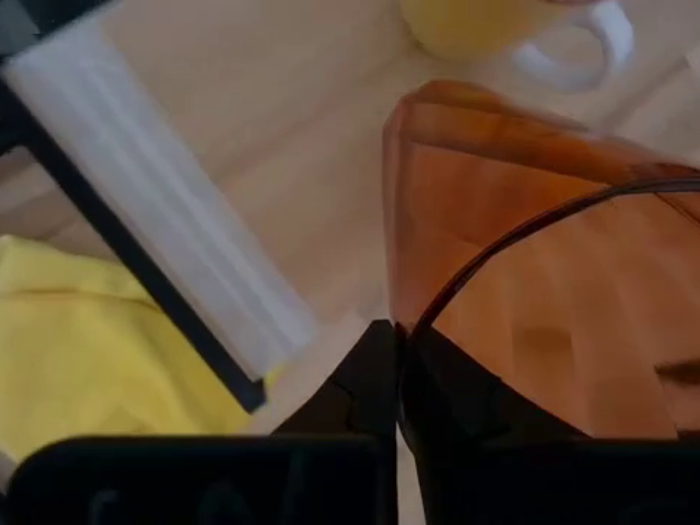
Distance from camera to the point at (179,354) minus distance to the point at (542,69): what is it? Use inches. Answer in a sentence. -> From the camera, the point at (179,354) is more distant than the point at (542,69) by 5.0 in.
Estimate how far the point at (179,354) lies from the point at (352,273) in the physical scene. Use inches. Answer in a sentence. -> The distance separating the point at (352,273) and the point at (179,354) is roughly 7.1 in.
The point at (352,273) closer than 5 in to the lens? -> no
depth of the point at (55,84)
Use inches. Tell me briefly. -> The depth of the point at (55,84) is 8.9 in.
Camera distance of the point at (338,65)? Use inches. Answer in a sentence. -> From where the picture was taken, the point at (338,65) is about 9.9 in away.
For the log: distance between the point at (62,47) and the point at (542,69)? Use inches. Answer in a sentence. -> The distance of the point at (62,47) from the point at (542,69) is about 9.2 in.
